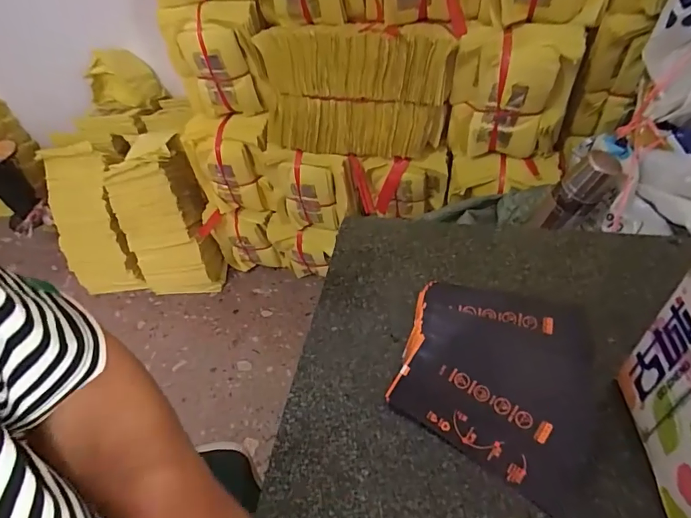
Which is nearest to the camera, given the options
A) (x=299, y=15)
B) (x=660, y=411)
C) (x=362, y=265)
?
(x=660, y=411)

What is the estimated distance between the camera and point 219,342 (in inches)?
51.07

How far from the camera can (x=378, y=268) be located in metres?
0.427

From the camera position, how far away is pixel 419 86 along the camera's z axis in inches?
35.52

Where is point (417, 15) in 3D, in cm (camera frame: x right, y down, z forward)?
(14.8, -50.2, 88.3)

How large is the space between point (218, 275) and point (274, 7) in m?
0.838

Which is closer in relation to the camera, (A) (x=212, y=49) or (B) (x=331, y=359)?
(B) (x=331, y=359)

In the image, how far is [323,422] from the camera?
321 millimetres

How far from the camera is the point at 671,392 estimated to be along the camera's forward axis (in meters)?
0.254

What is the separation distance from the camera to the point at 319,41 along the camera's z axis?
89.9cm

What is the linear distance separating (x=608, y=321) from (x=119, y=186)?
4.314ft

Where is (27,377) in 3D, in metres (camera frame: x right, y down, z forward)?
(-0.175, 0.065, 0.231)

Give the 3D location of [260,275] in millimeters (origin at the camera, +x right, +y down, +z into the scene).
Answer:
(-296, 58, 1481)

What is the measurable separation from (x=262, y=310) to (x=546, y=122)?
0.950 m

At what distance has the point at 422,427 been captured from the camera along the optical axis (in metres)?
0.310

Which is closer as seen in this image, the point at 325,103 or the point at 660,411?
the point at 660,411

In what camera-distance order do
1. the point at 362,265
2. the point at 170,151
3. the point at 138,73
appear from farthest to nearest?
the point at 138,73, the point at 170,151, the point at 362,265

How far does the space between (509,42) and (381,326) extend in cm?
69.0

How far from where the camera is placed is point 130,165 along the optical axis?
4.089ft

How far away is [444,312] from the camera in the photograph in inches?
13.90

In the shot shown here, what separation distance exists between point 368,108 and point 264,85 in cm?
30.9

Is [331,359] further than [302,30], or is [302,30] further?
[302,30]

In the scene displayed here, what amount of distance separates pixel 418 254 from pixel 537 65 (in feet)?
1.898
